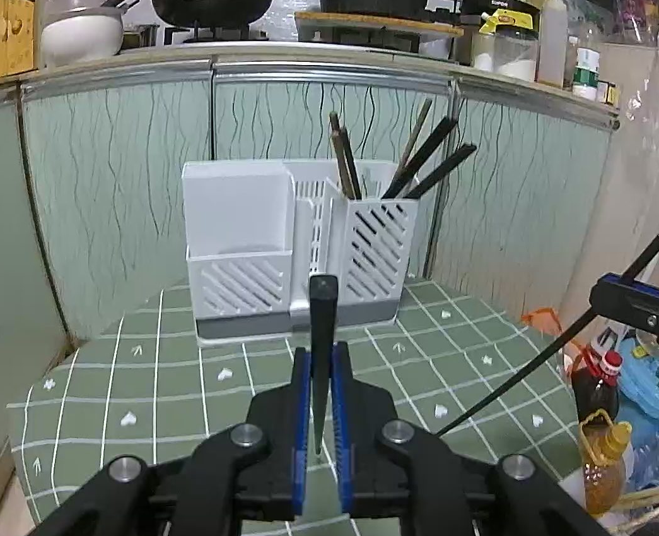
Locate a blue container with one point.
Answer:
(658, 391)

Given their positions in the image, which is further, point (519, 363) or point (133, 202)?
point (133, 202)

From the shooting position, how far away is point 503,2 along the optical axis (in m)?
0.803

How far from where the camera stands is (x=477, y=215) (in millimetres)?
771

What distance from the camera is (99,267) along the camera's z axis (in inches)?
30.86

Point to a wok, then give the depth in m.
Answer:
(207,0), 0.693 m

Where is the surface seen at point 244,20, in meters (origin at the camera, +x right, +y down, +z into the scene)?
(-0.211, -0.627, 0.822)

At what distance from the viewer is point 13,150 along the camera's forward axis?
0.595 m

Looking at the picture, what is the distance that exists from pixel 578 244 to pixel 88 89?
3.813 ft

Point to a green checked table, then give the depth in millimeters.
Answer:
(166, 391), 342 millimeters

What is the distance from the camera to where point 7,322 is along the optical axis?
61.2cm

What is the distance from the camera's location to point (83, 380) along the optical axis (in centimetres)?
32.8

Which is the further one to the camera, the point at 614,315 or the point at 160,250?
the point at 160,250

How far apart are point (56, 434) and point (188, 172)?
0.924ft

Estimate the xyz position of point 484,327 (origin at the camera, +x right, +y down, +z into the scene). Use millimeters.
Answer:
(205, 78, 481)

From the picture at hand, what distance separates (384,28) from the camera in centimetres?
80.4

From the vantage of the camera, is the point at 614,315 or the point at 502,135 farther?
the point at 502,135

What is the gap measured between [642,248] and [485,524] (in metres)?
0.880

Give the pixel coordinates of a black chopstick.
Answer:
(322, 328)

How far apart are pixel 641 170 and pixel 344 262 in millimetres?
740

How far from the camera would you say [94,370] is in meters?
0.345

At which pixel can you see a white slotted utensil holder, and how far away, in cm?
(299, 252), 39.3 cm
